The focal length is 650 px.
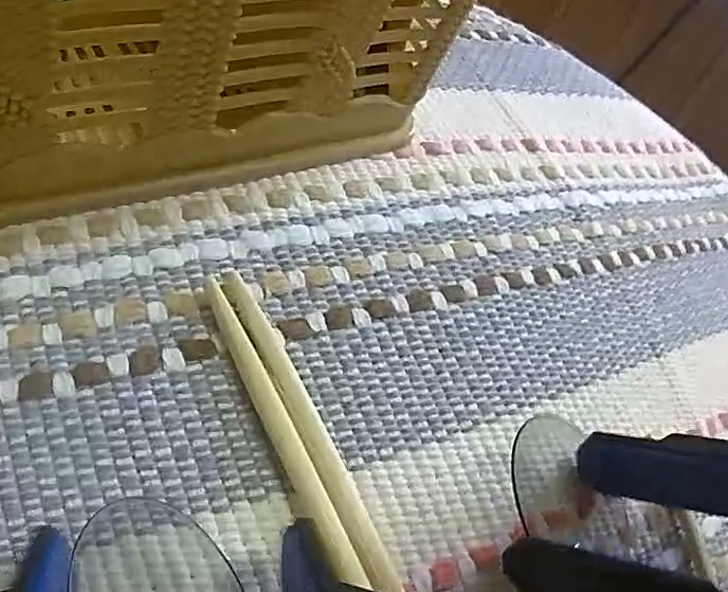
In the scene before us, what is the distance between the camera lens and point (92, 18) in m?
0.107

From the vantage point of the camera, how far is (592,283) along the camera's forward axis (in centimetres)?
20.5

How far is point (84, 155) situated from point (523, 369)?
0.122 meters

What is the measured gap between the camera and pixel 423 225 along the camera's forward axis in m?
0.187

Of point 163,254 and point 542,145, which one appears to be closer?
point 163,254

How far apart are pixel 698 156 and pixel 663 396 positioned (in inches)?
6.77

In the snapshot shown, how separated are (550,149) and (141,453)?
0.188m

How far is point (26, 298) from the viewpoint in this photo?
0.129 meters

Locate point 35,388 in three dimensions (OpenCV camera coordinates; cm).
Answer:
(-6.6, 1.8, 11.9)

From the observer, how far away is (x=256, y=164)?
6.62 inches

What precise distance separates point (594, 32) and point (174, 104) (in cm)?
62.5

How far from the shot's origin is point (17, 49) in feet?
0.333

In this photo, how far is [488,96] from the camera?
243 mm

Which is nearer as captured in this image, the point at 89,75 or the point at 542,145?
the point at 89,75

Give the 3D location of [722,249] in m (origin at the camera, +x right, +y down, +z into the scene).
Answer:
(0.164, -0.025, 0.262)

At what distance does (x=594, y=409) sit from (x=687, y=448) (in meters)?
0.048

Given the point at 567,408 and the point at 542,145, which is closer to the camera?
the point at 567,408

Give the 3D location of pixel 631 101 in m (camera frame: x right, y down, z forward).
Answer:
(0.140, -0.099, 0.301)

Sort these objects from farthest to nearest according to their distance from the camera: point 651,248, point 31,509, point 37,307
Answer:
point 651,248
point 37,307
point 31,509

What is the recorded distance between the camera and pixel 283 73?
14.7 cm

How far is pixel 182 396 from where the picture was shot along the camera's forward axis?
131mm

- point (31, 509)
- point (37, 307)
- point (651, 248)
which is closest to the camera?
point (31, 509)

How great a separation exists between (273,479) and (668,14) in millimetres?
750
